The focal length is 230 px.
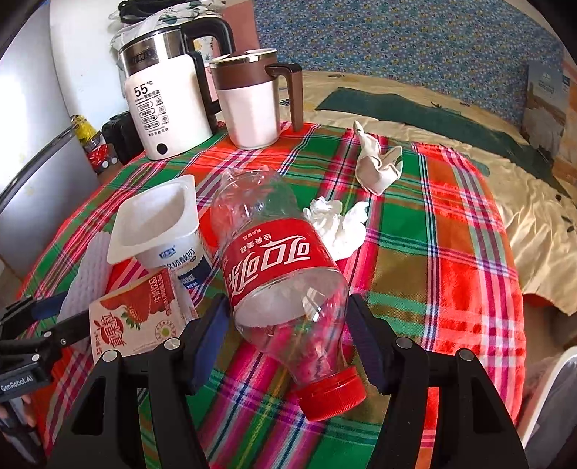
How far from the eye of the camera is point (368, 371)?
74 mm

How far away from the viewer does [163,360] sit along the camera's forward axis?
61mm

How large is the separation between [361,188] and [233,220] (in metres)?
0.14

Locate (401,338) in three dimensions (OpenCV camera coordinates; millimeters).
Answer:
(44, 40, 74)

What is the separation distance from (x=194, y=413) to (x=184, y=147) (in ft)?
1.16

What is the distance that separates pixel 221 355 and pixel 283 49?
5.080 ft

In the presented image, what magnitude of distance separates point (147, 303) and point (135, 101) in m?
0.32

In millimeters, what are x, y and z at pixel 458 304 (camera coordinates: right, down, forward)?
(122, 49, 124)

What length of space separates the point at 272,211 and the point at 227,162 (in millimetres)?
180

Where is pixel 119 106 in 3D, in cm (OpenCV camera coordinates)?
(-99.3, -77.0, 90.8)

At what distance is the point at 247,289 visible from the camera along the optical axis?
98 mm

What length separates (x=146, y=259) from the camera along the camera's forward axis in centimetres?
11.7

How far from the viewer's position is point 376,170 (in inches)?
7.11

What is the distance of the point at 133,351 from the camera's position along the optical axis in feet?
0.30

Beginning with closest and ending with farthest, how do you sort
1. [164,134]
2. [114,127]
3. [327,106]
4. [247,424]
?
1. [247,424]
2. [164,134]
3. [327,106]
4. [114,127]

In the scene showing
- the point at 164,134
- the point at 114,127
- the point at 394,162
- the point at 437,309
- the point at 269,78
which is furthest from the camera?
the point at 114,127

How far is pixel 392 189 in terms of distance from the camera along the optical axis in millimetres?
214

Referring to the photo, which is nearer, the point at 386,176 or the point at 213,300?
the point at 213,300

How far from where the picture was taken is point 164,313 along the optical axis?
0.353ft

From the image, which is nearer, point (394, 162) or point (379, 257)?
point (379, 257)

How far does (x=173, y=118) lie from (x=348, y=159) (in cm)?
26.3

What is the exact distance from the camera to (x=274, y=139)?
0.993 ft

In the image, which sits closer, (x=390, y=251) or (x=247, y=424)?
(x=247, y=424)
